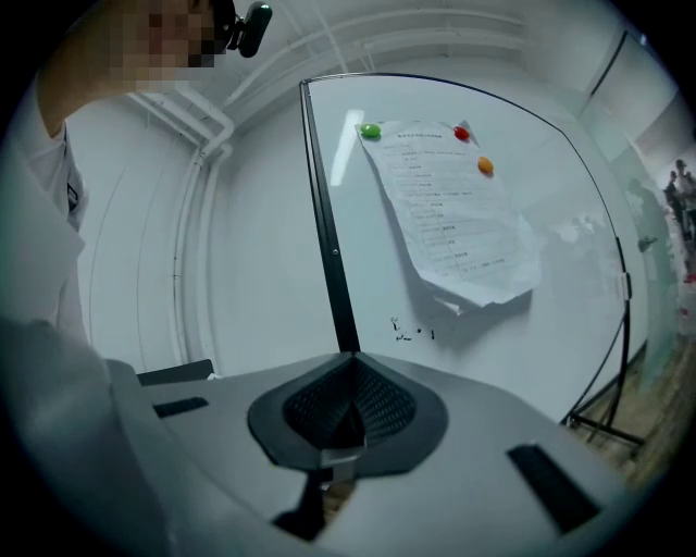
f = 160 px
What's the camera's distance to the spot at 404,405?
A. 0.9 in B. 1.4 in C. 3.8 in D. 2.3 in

D.

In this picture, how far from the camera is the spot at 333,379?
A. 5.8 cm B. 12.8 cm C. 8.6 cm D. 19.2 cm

C.

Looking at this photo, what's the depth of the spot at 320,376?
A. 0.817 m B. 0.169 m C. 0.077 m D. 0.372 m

C.

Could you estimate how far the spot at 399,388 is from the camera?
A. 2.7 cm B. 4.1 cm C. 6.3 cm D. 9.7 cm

C.

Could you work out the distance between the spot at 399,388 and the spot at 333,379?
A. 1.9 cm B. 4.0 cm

B.

